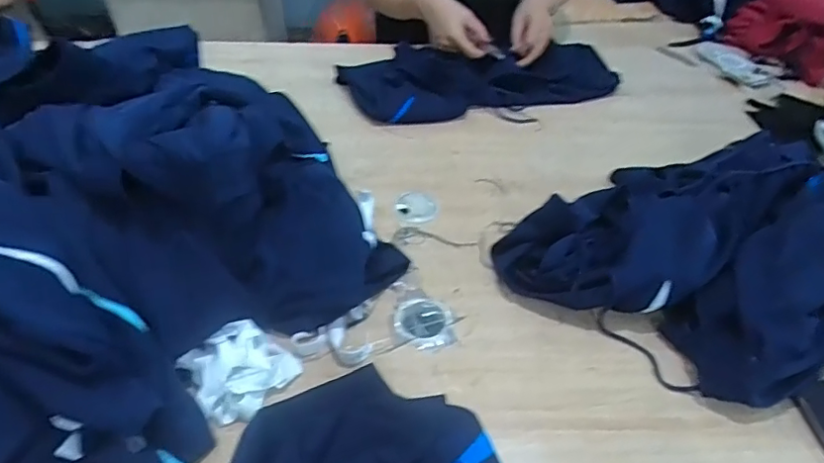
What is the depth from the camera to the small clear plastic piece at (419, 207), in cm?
78.2
